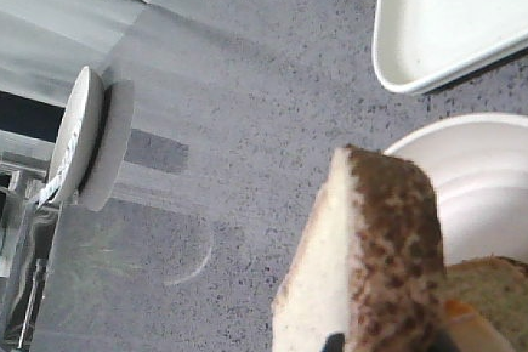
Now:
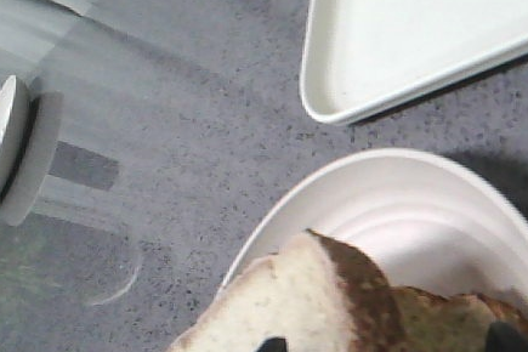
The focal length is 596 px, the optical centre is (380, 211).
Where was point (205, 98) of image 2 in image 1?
[273, 77]
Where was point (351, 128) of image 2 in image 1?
[426, 96]
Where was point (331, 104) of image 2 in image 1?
[405, 74]
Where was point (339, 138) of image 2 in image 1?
[414, 108]
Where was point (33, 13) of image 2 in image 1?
[101, 5]
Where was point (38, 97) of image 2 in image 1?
[110, 87]
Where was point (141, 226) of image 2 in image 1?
[217, 206]
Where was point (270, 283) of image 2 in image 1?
moved
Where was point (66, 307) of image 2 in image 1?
[149, 287]
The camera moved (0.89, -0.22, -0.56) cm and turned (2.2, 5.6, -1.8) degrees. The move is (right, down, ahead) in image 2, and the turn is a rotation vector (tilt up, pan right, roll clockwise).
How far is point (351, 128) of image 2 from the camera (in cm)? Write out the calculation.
In image 1: (426, 96)
Lens distortion: small
Without the rotation = (426, 96) rotated by (-2.2, -5.6, 1.8) degrees = (371, 120)
Shift in x = 371 - 351 = 20 px
Pixels from centre = 371 - 380 = -9 px
Depth = (focal length * move right - pixels from centre * move ahead) / shift = (596 * 0.89 - (-9) * (-0.56)) / 20 = (530.44 - 5.04) / 20 = 525.4 / 20 = 26.3 cm
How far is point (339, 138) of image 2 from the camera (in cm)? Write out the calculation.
In image 1: (414, 108)
Lens distortion: small
Without the rotation = (414, 108) rotated by (-2.2, -5.6, 1.8) degrees = (359, 132)
Shift in x = 359 - 339 = 20 px
Pixels from centre = 359 - 380 = -21 px
Depth = (focal length * move right - pixels from centre * move ahead) / shift = (596 * 0.89 - (-21) * (-0.56)) / 20 = (530.44 - 11.76) / 20 = 518.68 / 20 = 25.9 cm
